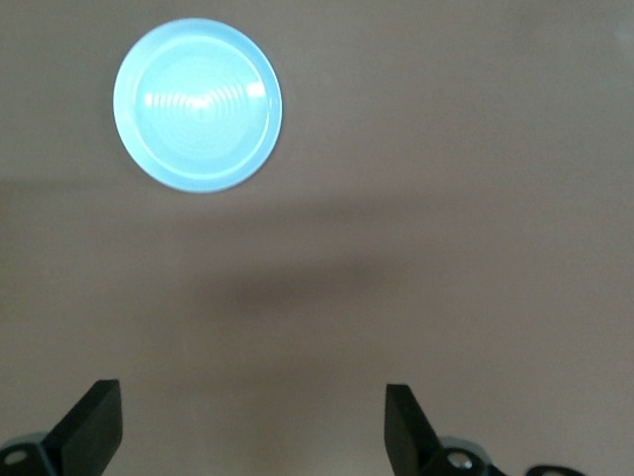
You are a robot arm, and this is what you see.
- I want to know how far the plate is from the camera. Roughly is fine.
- It's roughly 509 millimetres from the lens.
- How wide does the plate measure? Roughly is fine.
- I'd put it at 184 millimetres.
